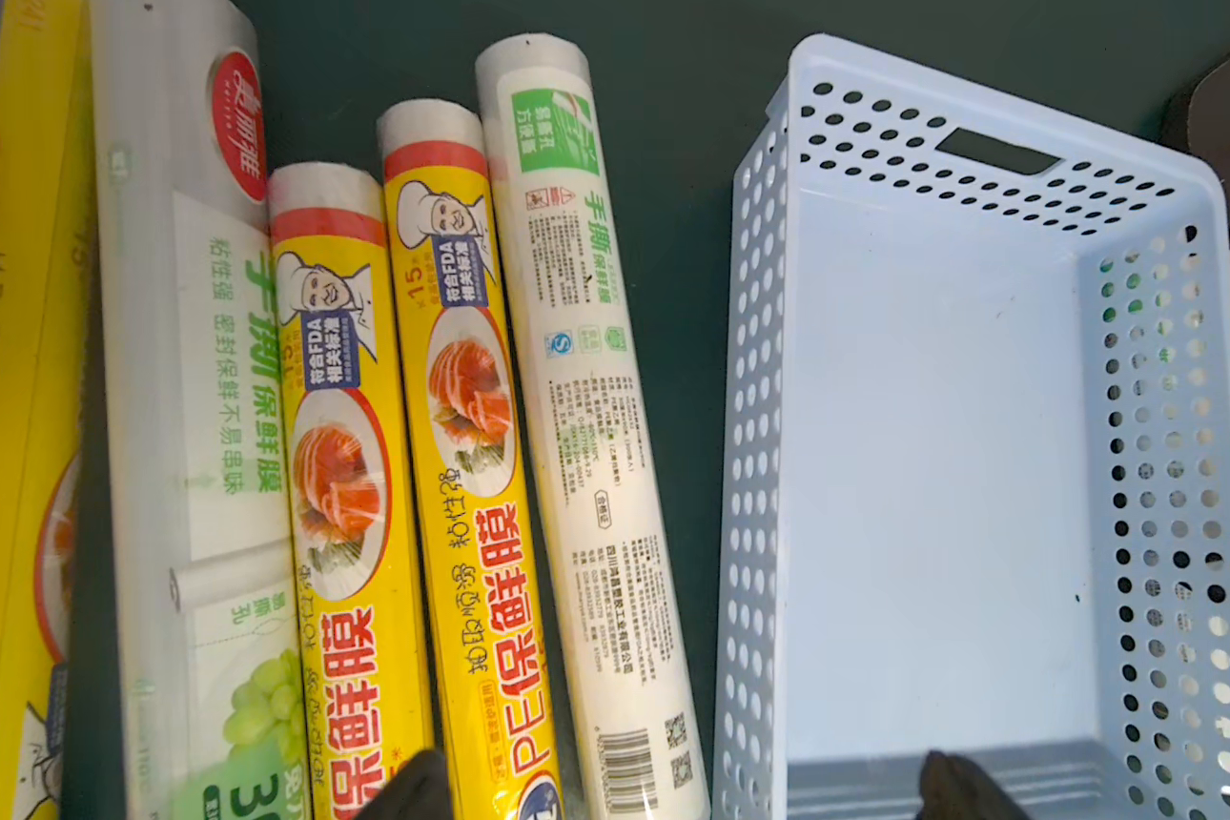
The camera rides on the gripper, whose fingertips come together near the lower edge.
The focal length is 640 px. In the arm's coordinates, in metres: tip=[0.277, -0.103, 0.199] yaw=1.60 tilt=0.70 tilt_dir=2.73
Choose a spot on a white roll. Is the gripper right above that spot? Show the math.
White roll: pixel (555, 215)
Spot straight below the gripper: (555, 635)
Gap right in the image ≈ -0.007 m
Gap up in the image ≈ 0.149 m
Image right, in the arm's axes = (cos(yaw), sin(yaw)) = (cos(1.60), sin(1.60)) = (-0.029, 1.000)
Image up, in the arm's axes = (-sin(yaw), cos(yaw)) = (-1.000, -0.029)
Move = gap right * image right + gap up * image up = -0.007 * (-0.029, 1.000) + 0.149 * (-1.000, -0.029) = (-0.149, -0.011) m
New position = tip + move = (0.277, -0.103) + (-0.149, -0.011) = (0.128, -0.114) m
Length of the move = sqrt((-0.149)^2 + (-0.011)^2) = 0.149 m
Lined up (within 0.02 m)? 0.149 >= 0.02, so no
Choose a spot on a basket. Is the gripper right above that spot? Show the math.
Basket: pixel (987, 588)
Spot straight below the gripper: (555, 635)
Gap right in the image ≈ 0.228 m
Gap up in the image ≈ 0.008 m
Image right, in the arm's axes = (cos(yaw), sin(yaw)) = (cos(1.60), sin(1.60)) = (-0.029, 1.000)
Image up, in the arm's axes = (-sin(yaw), cos(yaw)) = (-1.000, -0.029)
Move = gap right * image right + gap up * image up = 0.228 * (-0.029, 1.000) + 0.008 * (-1.000, -0.029) = (-0.015, 0.228) m
New position = tip + move = (0.277, -0.103) + (-0.015, 0.228) = (0.262, 0.125) m
Length of the move = sqrt((-0.015)^2 + 0.228^2) = 0.228 m
Lined up (within 0.02 m)? 0.228 >= 0.02, so no
